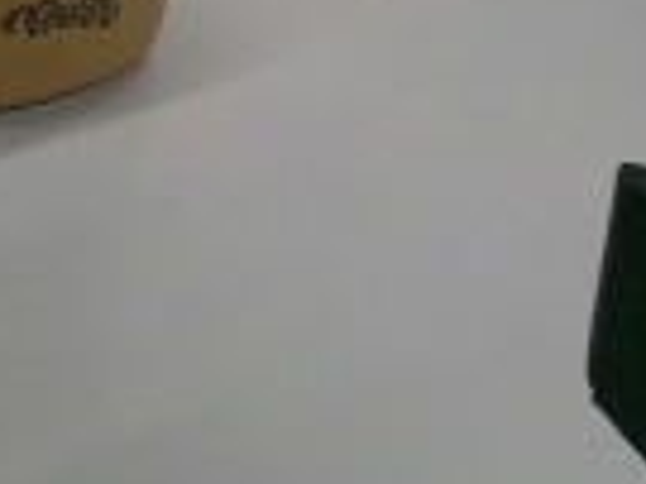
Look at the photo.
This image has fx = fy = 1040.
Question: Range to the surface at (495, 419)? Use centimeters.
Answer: Estimated at 24.0 cm.

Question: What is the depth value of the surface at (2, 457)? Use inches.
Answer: That's 8.1 in.

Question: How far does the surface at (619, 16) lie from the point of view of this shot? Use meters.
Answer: The camera is 0.359 m from the surface at (619, 16).

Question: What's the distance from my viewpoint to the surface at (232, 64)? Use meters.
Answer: About 0.306 m from the camera.

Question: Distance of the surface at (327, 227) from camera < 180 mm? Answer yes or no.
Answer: no

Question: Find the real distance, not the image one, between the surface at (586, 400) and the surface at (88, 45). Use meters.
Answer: I get 0.145 m.

